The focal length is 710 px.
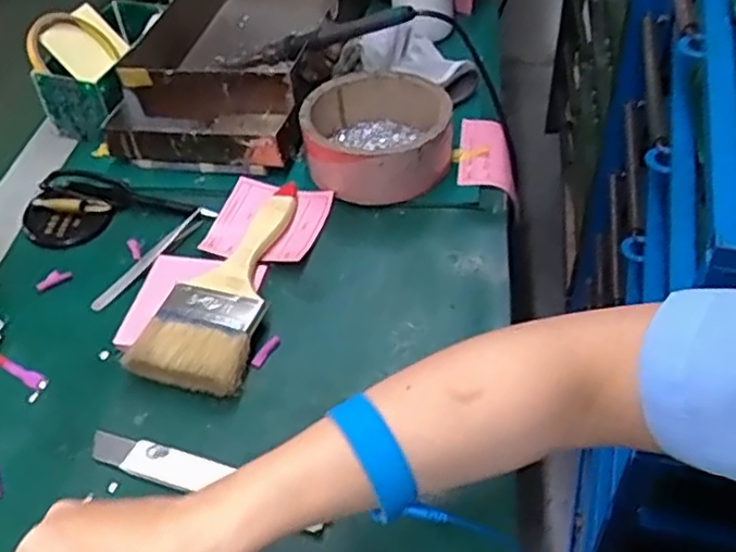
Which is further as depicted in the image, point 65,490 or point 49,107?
point 49,107

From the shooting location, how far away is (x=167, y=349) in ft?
1.483

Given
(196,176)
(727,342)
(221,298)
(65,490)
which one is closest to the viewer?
(727,342)

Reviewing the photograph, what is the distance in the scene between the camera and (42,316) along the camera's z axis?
0.513 metres

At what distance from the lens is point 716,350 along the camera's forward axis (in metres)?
0.274

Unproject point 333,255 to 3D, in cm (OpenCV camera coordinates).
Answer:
(-2.6, -1.5, 53.2)

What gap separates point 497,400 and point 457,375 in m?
0.022

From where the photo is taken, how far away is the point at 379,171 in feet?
1.779

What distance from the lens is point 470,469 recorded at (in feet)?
1.089

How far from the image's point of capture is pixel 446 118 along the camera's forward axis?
22.45 inches

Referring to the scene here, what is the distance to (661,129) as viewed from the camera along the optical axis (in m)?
1.003

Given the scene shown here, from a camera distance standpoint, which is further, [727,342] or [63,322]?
[63,322]

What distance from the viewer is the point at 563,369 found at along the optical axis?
31.7 centimetres

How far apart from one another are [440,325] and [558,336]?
0.160 metres

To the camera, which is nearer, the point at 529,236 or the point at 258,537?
the point at 258,537

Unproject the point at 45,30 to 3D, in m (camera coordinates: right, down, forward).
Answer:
(-0.287, -0.218, 0.634)

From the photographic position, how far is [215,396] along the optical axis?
0.455 metres

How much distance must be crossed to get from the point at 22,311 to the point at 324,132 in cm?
29.2

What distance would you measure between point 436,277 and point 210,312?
0.162 meters

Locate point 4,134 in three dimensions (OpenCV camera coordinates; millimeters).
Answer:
(-460, -180, 906)

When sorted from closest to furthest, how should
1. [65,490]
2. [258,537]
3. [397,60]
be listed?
1. [258,537]
2. [65,490]
3. [397,60]

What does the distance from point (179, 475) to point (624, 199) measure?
0.861 metres

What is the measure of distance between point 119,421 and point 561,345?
0.924 ft
